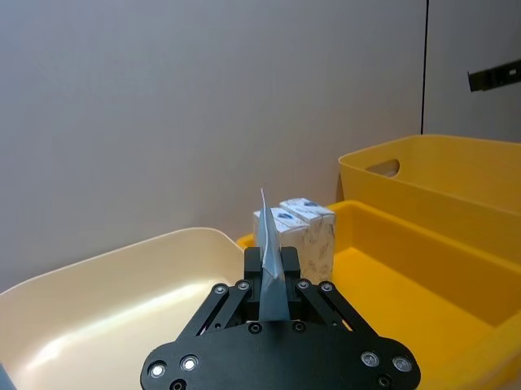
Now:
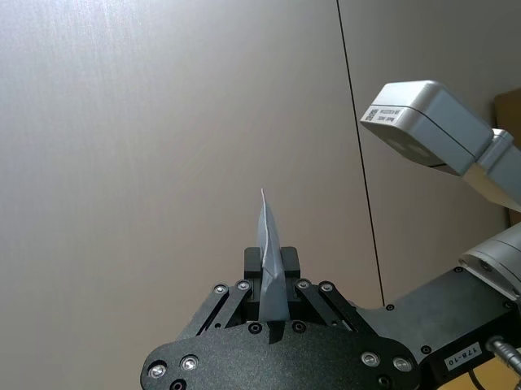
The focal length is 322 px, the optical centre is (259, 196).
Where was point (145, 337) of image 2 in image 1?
[154, 118]
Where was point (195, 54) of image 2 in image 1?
out of view
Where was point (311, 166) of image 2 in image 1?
out of view
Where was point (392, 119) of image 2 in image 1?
moved
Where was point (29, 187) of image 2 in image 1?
out of view
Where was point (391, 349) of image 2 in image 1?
on the gripper
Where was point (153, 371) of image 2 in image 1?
on the gripper
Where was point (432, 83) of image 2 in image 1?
out of view
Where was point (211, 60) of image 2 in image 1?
out of view
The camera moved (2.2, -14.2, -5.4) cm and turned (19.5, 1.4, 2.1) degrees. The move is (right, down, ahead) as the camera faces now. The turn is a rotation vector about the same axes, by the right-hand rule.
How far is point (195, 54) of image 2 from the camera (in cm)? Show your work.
In image 1: out of view, so can't triangulate
Depth ≈ 46.7 cm
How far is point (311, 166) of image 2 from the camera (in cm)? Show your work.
In image 1: out of view, so can't triangulate
Depth ≈ 54.5 cm
